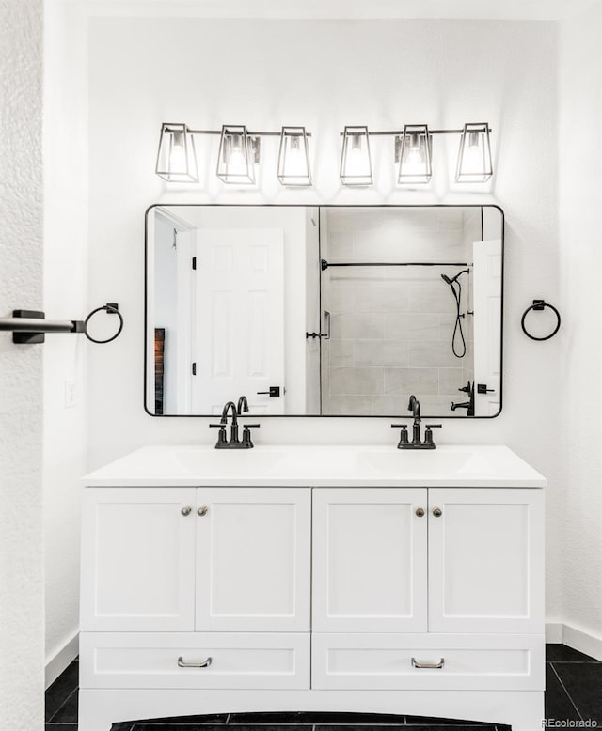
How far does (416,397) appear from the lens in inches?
87.5

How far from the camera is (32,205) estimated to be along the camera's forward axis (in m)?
0.68

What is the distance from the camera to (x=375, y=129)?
2.25 m

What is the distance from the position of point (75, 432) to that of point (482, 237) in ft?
6.25

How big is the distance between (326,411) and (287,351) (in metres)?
0.31

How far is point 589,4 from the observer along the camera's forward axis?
6.98ft

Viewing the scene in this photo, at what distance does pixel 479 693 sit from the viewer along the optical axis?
5.46 ft

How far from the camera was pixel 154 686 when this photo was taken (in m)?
1.68

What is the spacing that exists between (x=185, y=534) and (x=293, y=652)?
519 millimetres

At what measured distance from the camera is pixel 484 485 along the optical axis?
1.67 meters

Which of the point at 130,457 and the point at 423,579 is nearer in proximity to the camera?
the point at 423,579

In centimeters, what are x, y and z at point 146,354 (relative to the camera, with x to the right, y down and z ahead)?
(-67, -5, 225)

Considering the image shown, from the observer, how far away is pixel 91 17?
2236 millimetres

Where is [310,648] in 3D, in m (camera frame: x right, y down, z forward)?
(0.03, 0.92, 1.68)

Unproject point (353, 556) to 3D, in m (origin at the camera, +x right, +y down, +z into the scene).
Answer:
(0.17, 0.62, 1.68)

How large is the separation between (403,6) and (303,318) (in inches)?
54.2

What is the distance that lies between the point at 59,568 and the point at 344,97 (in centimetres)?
228

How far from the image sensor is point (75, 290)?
2.17 meters

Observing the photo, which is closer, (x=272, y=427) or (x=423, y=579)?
(x=423, y=579)

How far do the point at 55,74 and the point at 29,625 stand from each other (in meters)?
2.08

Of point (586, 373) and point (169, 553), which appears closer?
point (169, 553)
